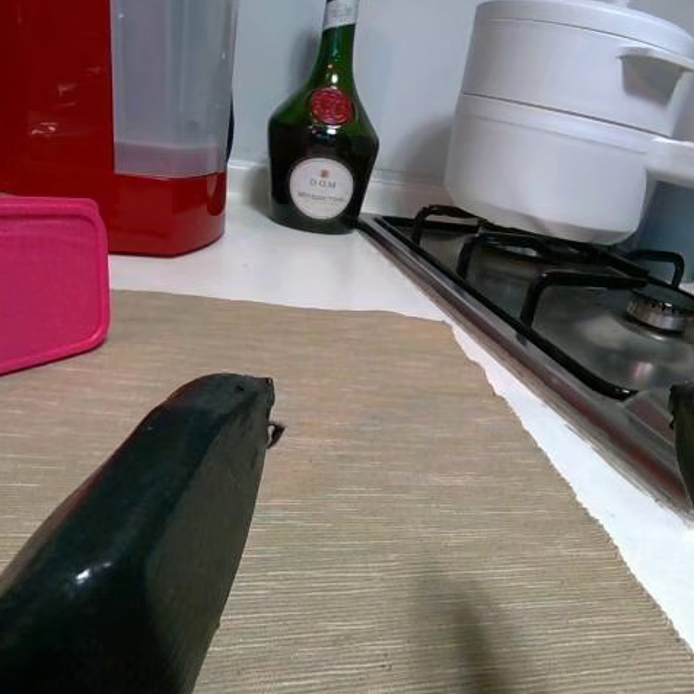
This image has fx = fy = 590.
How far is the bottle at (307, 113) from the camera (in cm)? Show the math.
True span ≈ 8.2 cm
Edge pixels: (273, 113), (365, 113)
Apparent span = 365 - 273 = 92 px
Depth = focal length × true span / apparent span = 590 × 8.2 / 92 = 52.6 cm
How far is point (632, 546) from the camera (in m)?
0.206
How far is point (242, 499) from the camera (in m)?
0.087
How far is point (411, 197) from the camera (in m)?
0.685
